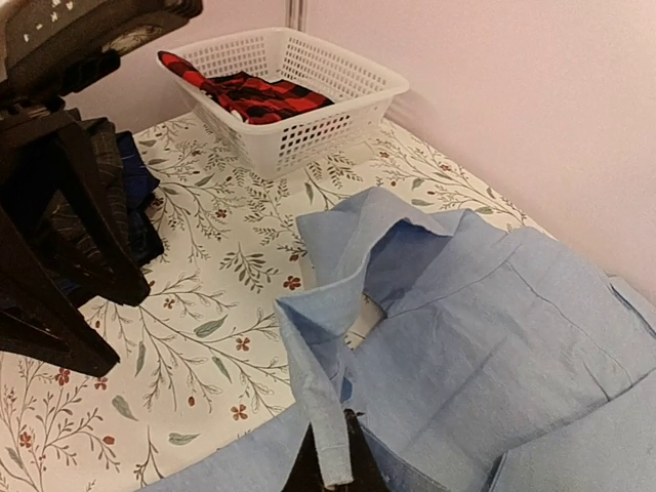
What distance is there between the spot at pixel (279, 142) and the spot at pixel (544, 312)? I need it in cm. Roughly is fine. Tell me briefly. Answer: approx 35cm
Need depth of the spot at pixel (371, 79) from the camera. I need it in cm. Roughly is fine. Tell me briefly. Answer: 48cm, roughly.
Which is the far one, the spot at pixel (159, 127) or the spot at pixel (521, 435)? Tell me briefly. Answer: It's the spot at pixel (159, 127).
Which sits further from the lens, the spot at pixel (352, 58) or the spot at pixel (513, 436)? Tell me briefly. Answer: That would be the spot at pixel (352, 58).
